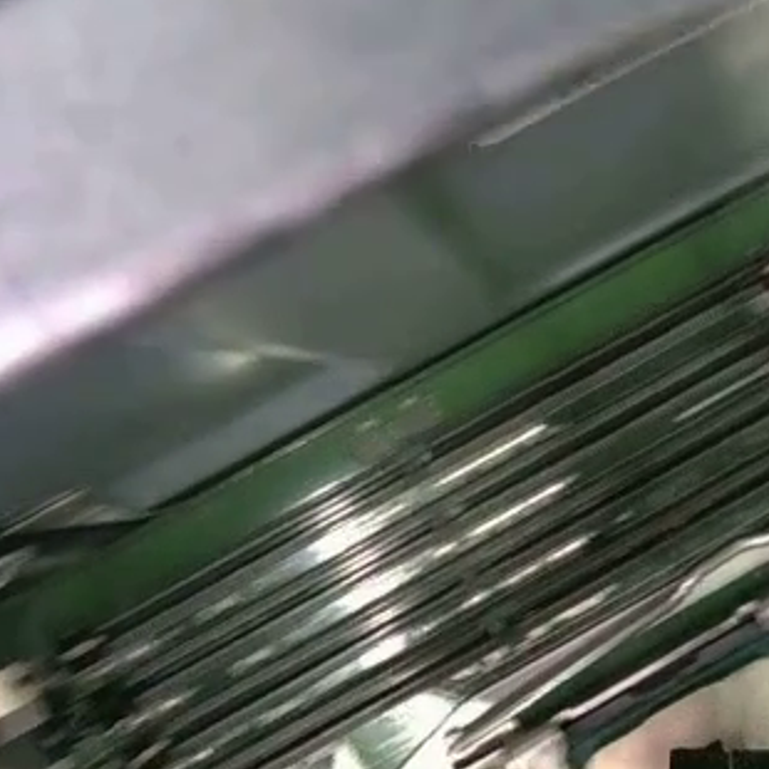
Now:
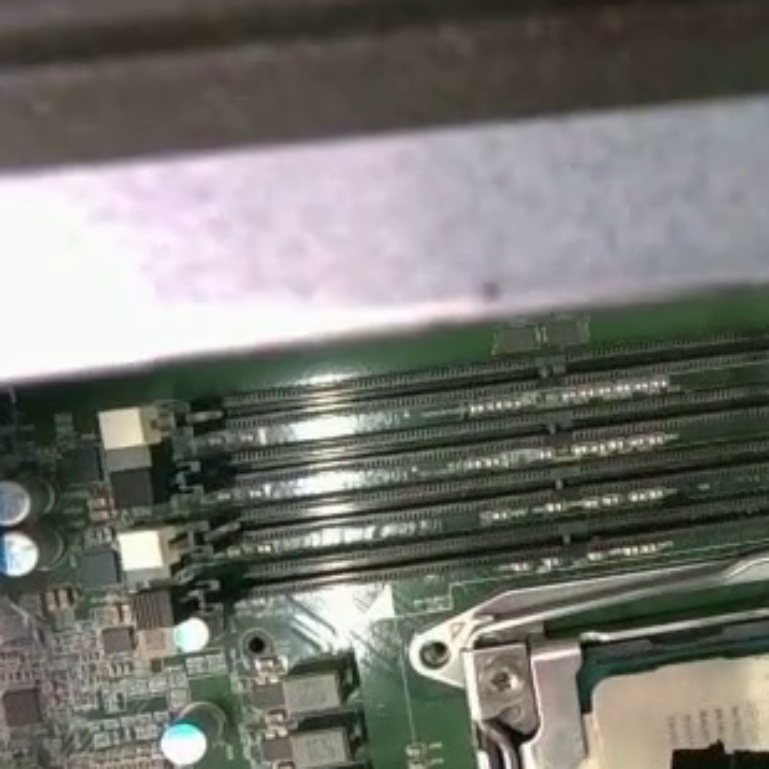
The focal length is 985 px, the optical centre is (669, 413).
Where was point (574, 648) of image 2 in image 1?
[554, 733]
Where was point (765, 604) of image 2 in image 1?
[731, 612]
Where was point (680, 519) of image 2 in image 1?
[610, 560]
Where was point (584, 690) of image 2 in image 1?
out of view
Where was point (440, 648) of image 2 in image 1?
out of view
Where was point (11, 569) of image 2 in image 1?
out of view
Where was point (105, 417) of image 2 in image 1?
out of view
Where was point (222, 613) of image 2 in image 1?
out of view
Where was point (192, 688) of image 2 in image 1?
out of view
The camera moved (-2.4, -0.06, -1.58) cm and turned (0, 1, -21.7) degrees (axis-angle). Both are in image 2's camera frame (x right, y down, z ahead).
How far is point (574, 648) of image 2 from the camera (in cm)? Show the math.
Same point in image 1: (554, 733)
Lens distortion: small
Corrected for the turn = (554, 733) rotated by (0, -1, 21.7) degrees = (426, 665)
Disparity in x = 426 − 574 = -148 px
Pixels from centre = 426 − 669 = -243 px
Depth = (focal length × move right − pixels from centre × move ahead) / disparity = (985 × (-2.4) − (-243) × (-1.58)) / (-148) = (-2364 − 383.94) / (-148) = -2747.94 / (-148) = 18.6 cm
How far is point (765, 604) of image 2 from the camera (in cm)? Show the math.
Same point in image 1: (731, 612)
Lens distortion: small
Corrected for the turn = (731, 612) rotated by (0, -1, 21.7) degrees = (636, 618)
Disparity in x = 636 − 765 = -129 px
Pixels from centre = 636 − 669 = -33 px
Depth = (focal length × move right − pixels from centre × move ahead) / disparity = (985 × (-2.4) − (-33) × (-1.58)) / (-129) = (-2364 − 52.14) / (-129) = -2416.14 / (-129) = 18.7 cm
